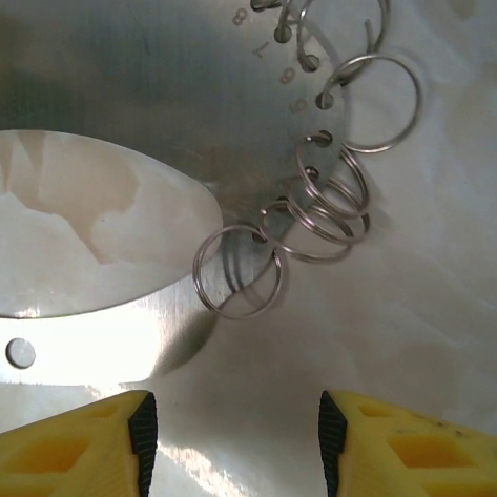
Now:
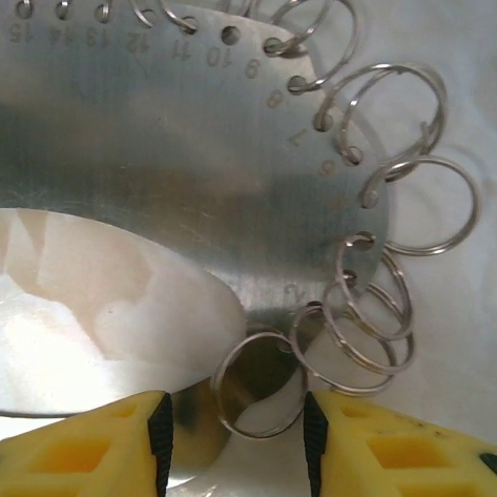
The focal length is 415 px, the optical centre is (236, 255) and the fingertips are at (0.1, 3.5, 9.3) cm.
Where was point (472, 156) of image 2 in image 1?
[416, 58]
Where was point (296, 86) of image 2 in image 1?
[259, 4]
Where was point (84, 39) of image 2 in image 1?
out of view
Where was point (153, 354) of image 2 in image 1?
[141, 256]
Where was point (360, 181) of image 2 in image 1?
[318, 85]
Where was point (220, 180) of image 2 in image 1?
[195, 92]
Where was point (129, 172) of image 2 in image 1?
[114, 91]
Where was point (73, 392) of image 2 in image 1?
[72, 294]
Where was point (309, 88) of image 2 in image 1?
[270, 5]
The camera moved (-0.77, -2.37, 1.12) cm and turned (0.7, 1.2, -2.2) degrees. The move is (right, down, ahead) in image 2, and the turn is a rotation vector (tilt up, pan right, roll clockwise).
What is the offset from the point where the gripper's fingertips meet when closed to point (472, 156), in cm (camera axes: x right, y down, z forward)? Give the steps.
Same point in image 1: (416, 58)
Lens distortion: small
Without the rotation = (416, 58) rotated by (-0.7, -1.2, 2.2) degrees = (412, 73)
Shift in y = 73 - 156 = -83 px
Pixels from centre = 73 - 255 = -182 px
Depth = (focal length * move down - pixels from centre * move ahead) / shift = (415 * (-2.37) - (-182) * 1.12) / (-83) = (-983.55 - (-203.84)) / (-83) = -779.71 / (-83) = 9.4 cm
Right of the camera = (x - centre x) * depth / focal length = (472 - 236) * 9.4 / 415 = 5.3 cm
Down from the camera = (y - centre y) * depth / focal length = (156 - 255) * 9.4 / 415 = -2.2 cm
Offset = (right, down, depth) - fingertips = (5.3, -2.2, 9.4) - (0.1, 3.5, 9.3) = (5.2, -5.7, 0.1) cm
Between the fingers? no
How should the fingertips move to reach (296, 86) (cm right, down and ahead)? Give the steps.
Same point in image 1: (259, 4)
Lens distortion: small
Without the rotation = (259, 4) rotated by (-0.7, -1.2, 2.2) degrees = (260, 12)
Shift in y = 12 - 86 = -74 px
Pixels from centre = 12 - 255 = -243 px
Depth = (focal length * move down - pixels from centre * move ahead) / shift = (415 * (-2.37) - (-243) * 1.12) / (-74) = (-983.55 - (-272.16)) / (-74) = -711.39 / (-74) = 9.6 cm
Right of the camera = (x - centre x) * depth / focal length = (296 - 236) * 9.6 / 415 = 1.4 cm
Down from the camera = (y - centre y) * depth / focal length = (86 - 255) * 9.6 / 415 = -3.9 cm
Offset = (right, down, depth) - fingertips = (1.4, -3.9, 9.6) - (0.1, 3.5, 9.3) = (1.3, -7.4, 0.3) cm
Between the fingers? no
